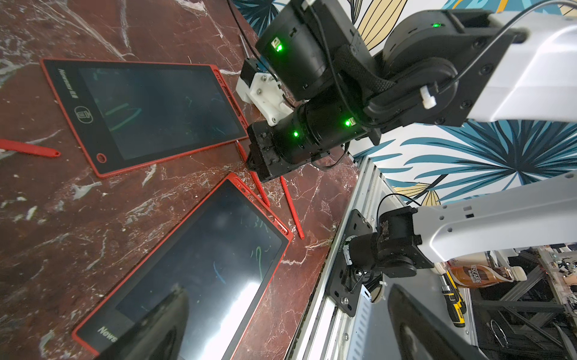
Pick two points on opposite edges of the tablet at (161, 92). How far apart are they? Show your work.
Real span ≈ 22.5 cm
Edges: (67, 120), (221, 76)
Span in pixels = √((221 − 67)² + (120 − 76)²) = 160 px
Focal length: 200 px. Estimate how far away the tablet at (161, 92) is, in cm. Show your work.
Depth = focal length × real span ÷ span in pixels = 200 × 22.5 ÷ 160 = 28.1 cm
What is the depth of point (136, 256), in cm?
21.7
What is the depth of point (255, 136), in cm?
23.7
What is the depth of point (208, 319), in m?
0.232
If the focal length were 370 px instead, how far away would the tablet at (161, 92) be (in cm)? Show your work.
Depth = focal length × real span ÷ span in pixels = 370 × 22.5 ÷ 160 = 52.0 cm
